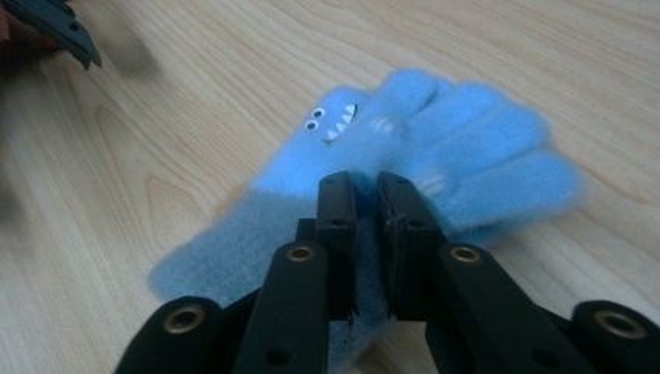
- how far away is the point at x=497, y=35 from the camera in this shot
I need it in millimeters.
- Around 157 millimeters.
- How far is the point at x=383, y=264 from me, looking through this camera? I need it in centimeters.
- Around 8.5 centimeters.
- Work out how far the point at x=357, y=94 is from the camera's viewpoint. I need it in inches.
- Around 5.3 inches.
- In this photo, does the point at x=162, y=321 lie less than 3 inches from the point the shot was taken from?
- Yes.
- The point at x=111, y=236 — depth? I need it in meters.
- Around 0.145 meters.
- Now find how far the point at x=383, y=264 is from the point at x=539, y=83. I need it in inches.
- Around 4.5 inches.
